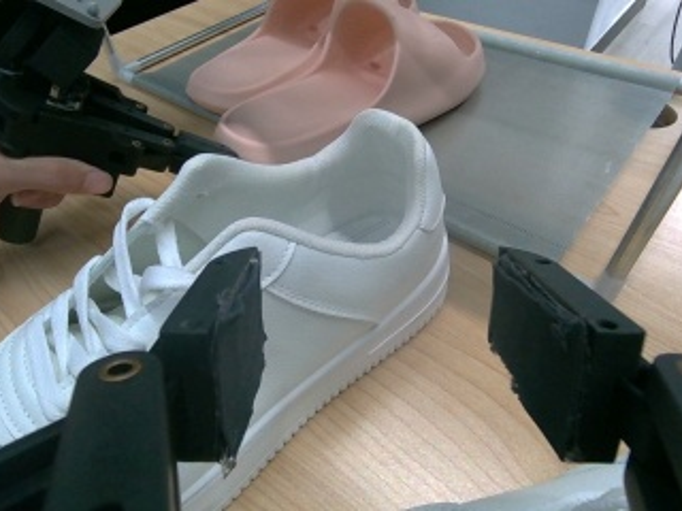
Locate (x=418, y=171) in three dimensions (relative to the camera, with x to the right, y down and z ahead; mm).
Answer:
(33, -35, 196)

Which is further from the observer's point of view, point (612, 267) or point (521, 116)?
point (521, 116)

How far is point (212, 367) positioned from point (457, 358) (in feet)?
0.609

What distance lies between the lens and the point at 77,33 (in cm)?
22.3

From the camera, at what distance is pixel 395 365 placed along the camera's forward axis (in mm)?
235

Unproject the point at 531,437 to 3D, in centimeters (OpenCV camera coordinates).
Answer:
(8.5, 8.1, 20.7)

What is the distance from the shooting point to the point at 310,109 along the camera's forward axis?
0.345 m

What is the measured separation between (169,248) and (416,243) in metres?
0.101

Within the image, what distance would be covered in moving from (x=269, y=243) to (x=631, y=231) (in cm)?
16.3

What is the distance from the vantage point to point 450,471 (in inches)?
7.86

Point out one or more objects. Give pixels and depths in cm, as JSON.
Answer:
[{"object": "laced sneaker", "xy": [314, 256], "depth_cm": 16.9}]

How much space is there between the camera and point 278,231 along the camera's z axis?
162 millimetres

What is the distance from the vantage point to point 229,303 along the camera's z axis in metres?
0.080

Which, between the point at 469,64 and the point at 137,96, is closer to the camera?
the point at 469,64

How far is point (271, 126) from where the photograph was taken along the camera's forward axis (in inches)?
13.34

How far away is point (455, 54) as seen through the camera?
36.1 centimetres

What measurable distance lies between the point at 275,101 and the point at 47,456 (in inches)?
12.89

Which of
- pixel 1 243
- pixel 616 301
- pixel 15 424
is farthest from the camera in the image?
pixel 1 243
